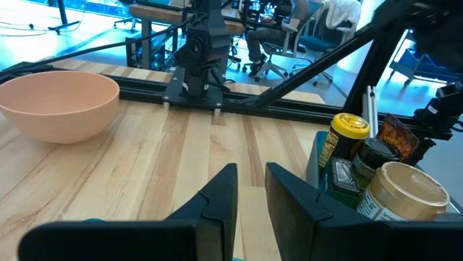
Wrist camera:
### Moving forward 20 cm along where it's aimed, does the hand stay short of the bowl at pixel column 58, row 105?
yes

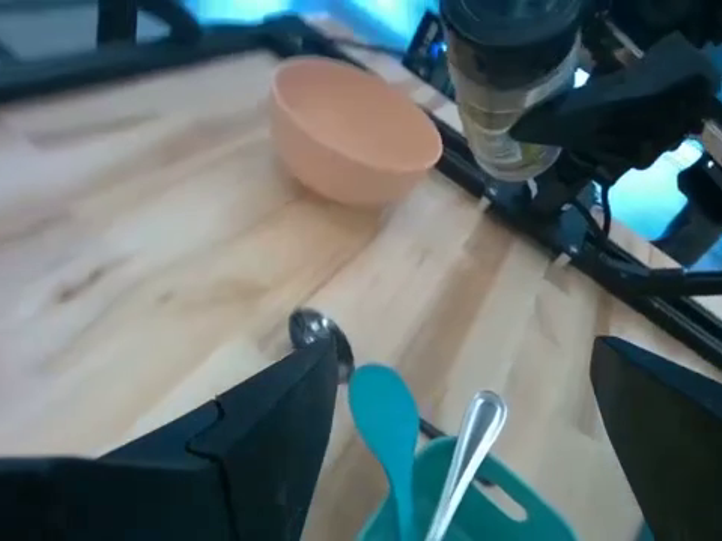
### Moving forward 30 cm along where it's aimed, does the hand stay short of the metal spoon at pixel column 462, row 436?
no

